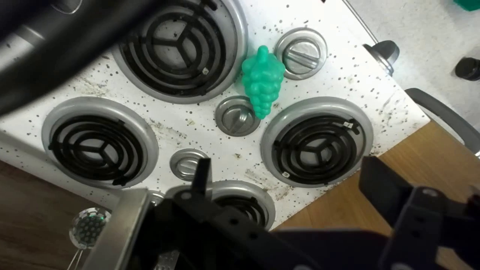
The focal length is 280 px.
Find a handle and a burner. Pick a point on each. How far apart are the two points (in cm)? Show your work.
Handle: pixel (424, 99), depth ≈ 38.9 cm
Burner: pixel (174, 58), depth ≈ 27.4 cm
Offset in the image plane ≈ 32.7 cm
Depth offset = 38.9 - 27.4 = 11.5 cm
Total distance = √(offset in the image plane² + depth offset²) = √(32.7² + 11.5²) = 34.7 cm
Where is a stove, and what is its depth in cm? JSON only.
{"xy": [150, 113], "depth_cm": 31.4}
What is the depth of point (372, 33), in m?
0.810
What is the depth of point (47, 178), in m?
0.367
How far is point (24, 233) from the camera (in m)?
0.318
